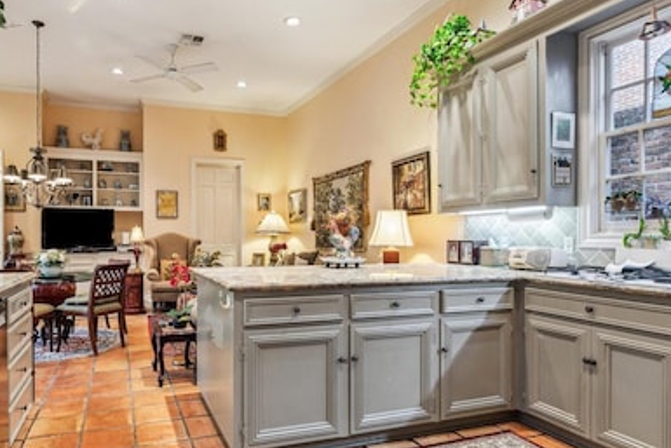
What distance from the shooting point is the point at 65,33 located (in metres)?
4.51

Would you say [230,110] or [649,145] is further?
[230,110]

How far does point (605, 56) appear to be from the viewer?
3.21 meters

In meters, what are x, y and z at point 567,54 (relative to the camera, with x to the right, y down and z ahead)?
(1.43, -1.08, 3.20)

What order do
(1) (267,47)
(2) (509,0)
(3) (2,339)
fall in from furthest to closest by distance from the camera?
(1) (267,47) → (2) (509,0) → (3) (2,339)

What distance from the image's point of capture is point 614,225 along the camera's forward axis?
125 inches

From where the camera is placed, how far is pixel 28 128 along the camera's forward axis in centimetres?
608

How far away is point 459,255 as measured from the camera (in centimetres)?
378

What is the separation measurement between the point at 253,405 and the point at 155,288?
3.09m

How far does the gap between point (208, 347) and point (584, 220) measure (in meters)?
2.56

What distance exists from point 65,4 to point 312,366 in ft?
13.3

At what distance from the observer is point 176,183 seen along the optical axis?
23.4 feet

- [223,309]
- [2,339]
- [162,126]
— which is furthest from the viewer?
[162,126]

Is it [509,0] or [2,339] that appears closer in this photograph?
[2,339]

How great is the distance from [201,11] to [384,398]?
3849 millimetres

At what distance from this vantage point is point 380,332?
100 inches

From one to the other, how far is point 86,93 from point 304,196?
3779 mm

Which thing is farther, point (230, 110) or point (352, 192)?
point (230, 110)

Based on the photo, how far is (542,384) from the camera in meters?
2.85

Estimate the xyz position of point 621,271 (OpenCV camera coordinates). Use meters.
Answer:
(1.45, 0.24, 2.67)

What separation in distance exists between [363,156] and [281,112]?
2.96 m

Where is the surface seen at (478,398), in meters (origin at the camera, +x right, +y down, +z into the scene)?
(0.80, 1.02, 2.87)

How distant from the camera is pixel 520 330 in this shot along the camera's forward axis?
9.79ft
